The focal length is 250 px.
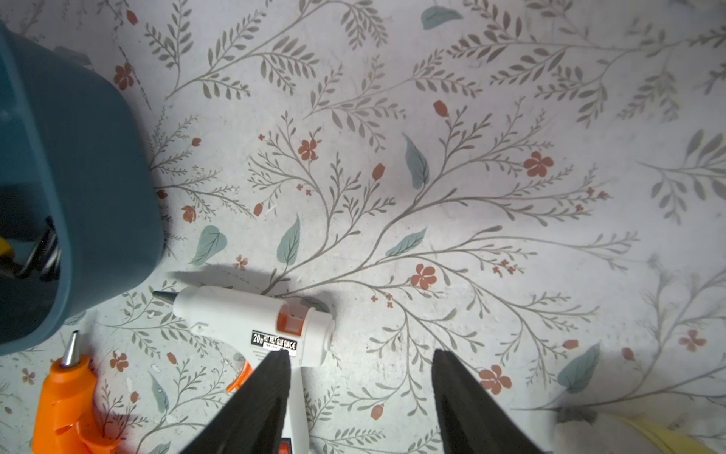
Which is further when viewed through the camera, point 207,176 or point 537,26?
point 207,176

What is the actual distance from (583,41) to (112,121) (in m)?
0.280

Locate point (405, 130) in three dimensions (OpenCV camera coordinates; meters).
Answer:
(0.028, -0.053, 0.157)

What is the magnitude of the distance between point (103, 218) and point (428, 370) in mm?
210

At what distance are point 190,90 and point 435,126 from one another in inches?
6.54

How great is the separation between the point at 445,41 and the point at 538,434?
23.4 centimetres

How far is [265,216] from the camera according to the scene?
0.571 feet

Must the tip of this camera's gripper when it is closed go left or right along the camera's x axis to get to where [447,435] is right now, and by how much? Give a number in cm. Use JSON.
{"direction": "right", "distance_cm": 2.8}

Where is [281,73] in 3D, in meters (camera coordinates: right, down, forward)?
(-0.051, -0.090, 0.164)

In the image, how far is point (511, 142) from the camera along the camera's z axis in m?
0.149

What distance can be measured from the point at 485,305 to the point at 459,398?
0.331ft

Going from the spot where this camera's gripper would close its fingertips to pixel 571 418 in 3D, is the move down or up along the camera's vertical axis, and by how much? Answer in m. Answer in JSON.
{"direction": "down", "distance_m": 0.054}

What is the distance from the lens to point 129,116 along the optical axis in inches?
6.78

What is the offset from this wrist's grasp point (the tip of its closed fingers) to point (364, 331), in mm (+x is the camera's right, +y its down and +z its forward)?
(3, 18, 76)

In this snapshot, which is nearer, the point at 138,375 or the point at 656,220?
the point at 656,220

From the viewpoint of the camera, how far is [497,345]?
16.0cm

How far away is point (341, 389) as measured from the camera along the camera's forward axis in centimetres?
17.8

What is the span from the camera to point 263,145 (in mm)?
170

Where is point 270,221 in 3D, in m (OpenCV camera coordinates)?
(-0.061, -0.001, 0.174)

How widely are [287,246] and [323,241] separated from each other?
0.99 inches

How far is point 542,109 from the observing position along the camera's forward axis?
145 mm

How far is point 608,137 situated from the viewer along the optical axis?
0.142m

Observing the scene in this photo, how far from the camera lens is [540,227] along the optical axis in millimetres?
151

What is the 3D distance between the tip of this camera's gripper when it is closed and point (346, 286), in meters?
0.077

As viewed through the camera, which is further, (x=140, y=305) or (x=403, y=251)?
(x=140, y=305)
